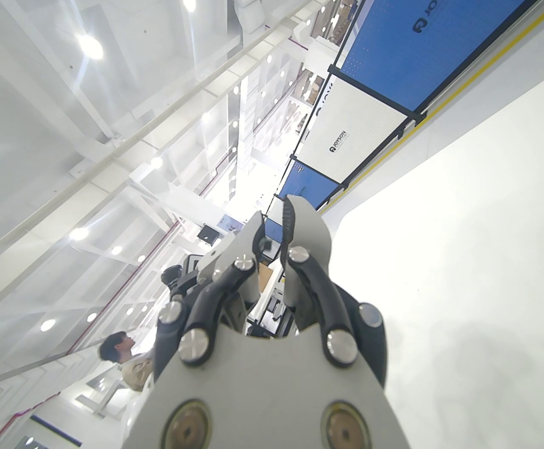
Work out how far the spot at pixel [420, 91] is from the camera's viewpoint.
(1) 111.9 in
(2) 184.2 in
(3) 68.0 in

3

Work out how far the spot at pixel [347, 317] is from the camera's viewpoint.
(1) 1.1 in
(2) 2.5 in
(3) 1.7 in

2

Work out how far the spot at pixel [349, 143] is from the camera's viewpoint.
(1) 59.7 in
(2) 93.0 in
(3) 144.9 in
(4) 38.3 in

2

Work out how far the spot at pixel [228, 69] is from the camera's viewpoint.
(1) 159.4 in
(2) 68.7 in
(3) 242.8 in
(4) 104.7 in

1

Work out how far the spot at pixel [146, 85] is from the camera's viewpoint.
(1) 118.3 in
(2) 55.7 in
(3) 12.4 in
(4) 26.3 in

1

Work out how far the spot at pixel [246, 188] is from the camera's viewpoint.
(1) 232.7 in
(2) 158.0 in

1

